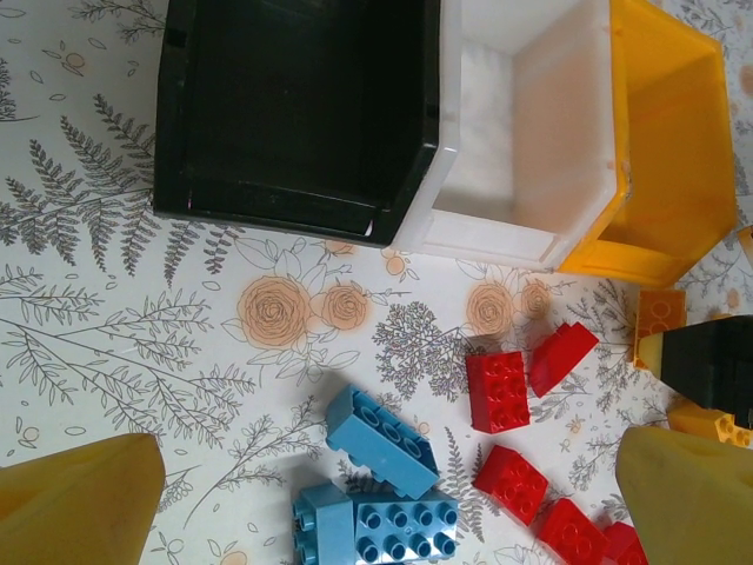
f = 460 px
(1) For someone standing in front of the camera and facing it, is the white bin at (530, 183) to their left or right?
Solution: Left
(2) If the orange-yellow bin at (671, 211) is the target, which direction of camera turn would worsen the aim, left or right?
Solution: Left
